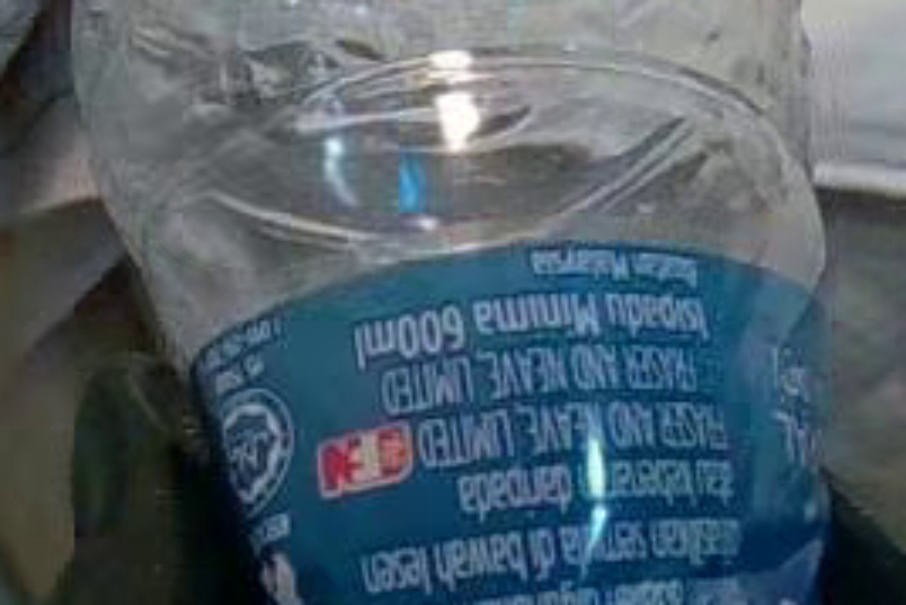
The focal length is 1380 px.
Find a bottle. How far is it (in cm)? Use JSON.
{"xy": [441, 38], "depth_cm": 8.6}
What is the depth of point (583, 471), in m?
0.072
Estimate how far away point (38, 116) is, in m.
0.557
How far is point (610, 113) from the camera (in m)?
0.085
